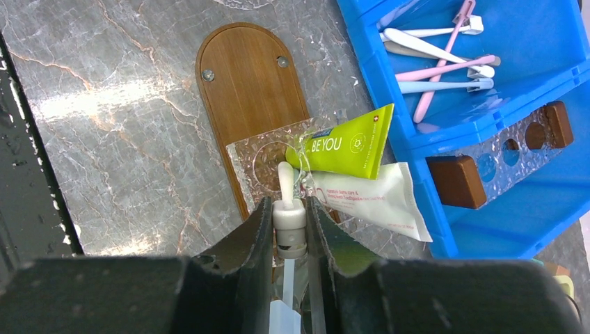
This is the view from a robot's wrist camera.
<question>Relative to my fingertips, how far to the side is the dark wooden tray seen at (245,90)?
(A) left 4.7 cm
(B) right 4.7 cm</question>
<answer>(A) left 4.7 cm</answer>
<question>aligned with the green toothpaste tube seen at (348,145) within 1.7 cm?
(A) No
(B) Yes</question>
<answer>(A) No</answer>
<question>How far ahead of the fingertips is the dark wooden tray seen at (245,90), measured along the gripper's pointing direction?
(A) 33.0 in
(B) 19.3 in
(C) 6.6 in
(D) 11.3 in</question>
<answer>(C) 6.6 in</answer>
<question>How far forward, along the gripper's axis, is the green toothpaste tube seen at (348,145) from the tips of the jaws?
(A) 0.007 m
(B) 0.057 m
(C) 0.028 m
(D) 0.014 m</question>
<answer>(B) 0.057 m</answer>
